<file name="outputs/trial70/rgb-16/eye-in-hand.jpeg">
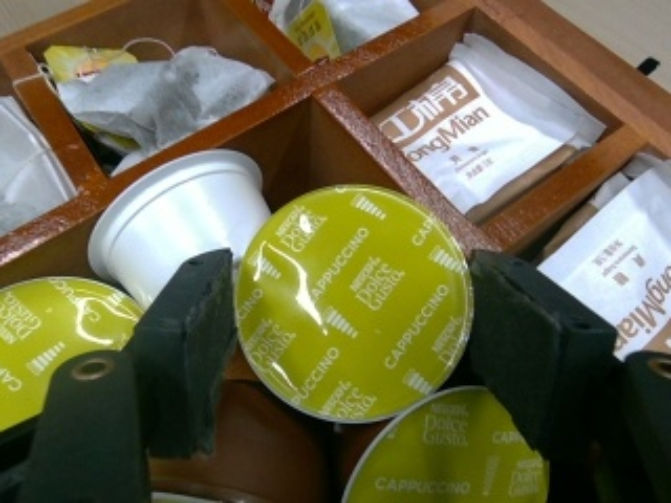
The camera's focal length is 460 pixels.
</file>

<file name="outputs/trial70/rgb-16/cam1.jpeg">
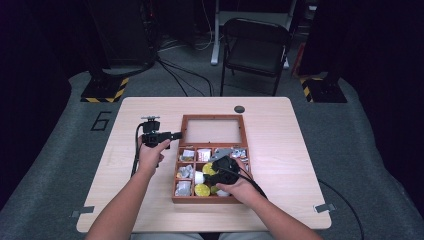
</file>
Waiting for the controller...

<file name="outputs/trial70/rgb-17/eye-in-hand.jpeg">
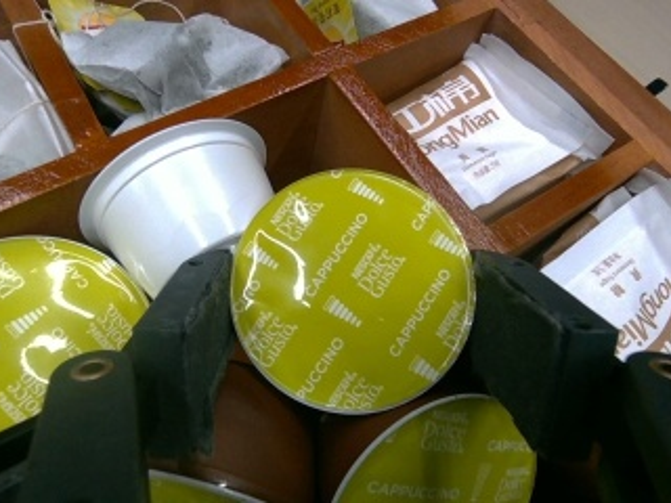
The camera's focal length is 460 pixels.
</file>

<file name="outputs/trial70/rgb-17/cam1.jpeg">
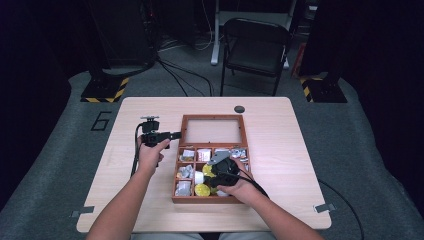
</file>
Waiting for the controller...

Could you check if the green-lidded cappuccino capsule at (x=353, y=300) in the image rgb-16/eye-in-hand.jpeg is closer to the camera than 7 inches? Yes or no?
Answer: Yes.
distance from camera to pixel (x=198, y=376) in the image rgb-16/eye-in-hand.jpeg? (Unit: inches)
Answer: Pixel (x=198, y=376) in the image rgb-16/eye-in-hand.jpeg appears at a camera distance of 2.7 inches.
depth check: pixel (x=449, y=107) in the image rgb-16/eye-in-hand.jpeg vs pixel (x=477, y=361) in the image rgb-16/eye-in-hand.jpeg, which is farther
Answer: Of the pair pixel (x=449, y=107) in the image rgb-16/eye-in-hand.jpeg and pixel (x=477, y=361) in the image rgb-16/eye-in-hand.jpeg, the one farther out is pixel (x=449, y=107) in the image rgb-16/eye-in-hand.jpeg.
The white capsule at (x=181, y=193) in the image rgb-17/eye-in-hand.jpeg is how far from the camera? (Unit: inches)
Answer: The z-distance from the camera to the white capsule at (x=181, y=193) in the image rgb-17/eye-in-hand.jpeg is 4.0 inches.
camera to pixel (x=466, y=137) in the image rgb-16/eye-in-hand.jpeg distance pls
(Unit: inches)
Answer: From where the picture was taken, pixel (x=466, y=137) in the image rgb-16/eye-in-hand.jpeg is about 5.5 inches away.
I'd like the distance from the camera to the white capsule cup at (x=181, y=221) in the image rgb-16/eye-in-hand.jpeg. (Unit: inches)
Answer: Along the camera's viewing axis, the white capsule cup at (x=181, y=221) in the image rgb-16/eye-in-hand.jpeg is 4.2 inches out.
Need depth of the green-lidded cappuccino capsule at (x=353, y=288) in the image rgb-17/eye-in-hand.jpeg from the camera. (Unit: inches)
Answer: The camera sees the green-lidded cappuccino capsule at (x=353, y=288) in the image rgb-17/eye-in-hand.jpeg at a depth of 3.3 inches.
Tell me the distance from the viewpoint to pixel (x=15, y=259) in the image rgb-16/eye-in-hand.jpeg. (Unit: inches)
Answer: The distance between the lens and pixel (x=15, y=259) in the image rgb-16/eye-in-hand.jpeg is 3.9 inches.
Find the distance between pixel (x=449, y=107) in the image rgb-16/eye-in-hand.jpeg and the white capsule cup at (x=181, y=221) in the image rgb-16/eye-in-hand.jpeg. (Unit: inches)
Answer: The segment joining pixel (x=449, y=107) in the image rgb-16/eye-in-hand.jpeg and the white capsule cup at (x=181, y=221) in the image rgb-16/eye-in-hand.jpeg has a length of 3.5 inches.
